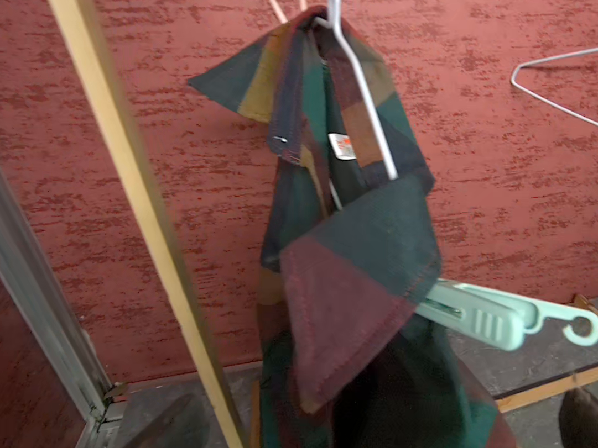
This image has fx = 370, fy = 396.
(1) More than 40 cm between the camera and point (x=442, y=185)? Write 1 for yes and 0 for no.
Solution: 1
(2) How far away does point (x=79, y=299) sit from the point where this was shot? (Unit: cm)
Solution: 59.6 cm
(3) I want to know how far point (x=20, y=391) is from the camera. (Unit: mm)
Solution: 551 mm
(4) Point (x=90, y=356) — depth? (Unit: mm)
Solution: 639 mm
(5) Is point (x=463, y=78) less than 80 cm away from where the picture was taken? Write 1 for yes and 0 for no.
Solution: 1
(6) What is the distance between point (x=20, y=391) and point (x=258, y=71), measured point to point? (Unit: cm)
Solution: 50.2 cm
